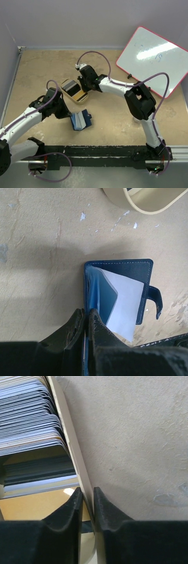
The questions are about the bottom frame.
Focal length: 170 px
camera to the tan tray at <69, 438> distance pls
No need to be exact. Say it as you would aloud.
five inches
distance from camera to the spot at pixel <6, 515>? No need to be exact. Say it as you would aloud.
six inches
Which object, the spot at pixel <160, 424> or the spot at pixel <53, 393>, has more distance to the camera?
the spot at pixel <160, 424>
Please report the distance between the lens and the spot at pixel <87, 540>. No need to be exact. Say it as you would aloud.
seven inches
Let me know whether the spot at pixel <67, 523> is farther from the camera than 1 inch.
yes
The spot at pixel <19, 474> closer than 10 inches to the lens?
yes
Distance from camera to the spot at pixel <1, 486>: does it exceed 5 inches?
yes
